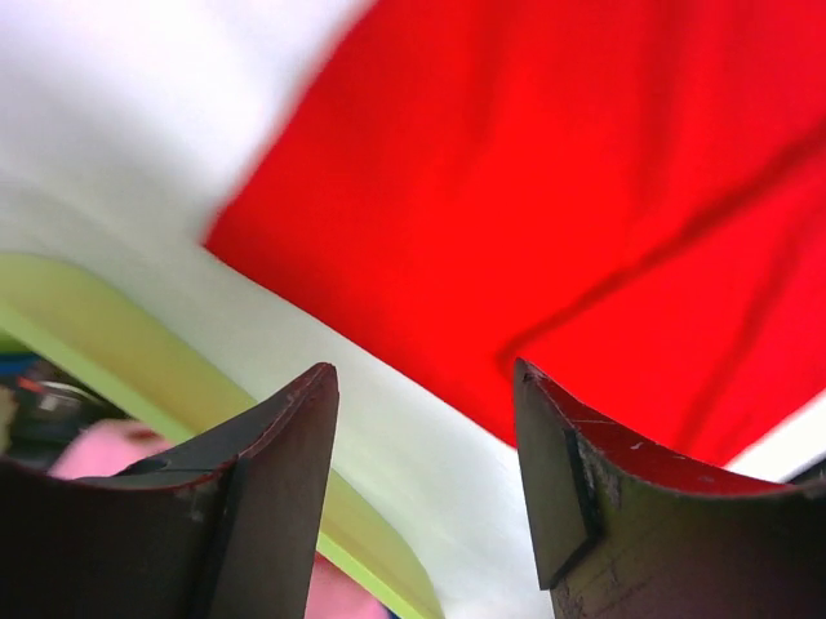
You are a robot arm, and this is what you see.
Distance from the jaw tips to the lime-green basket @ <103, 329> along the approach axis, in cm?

3 centimetres forward.

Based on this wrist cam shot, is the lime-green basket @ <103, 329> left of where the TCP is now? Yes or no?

yes

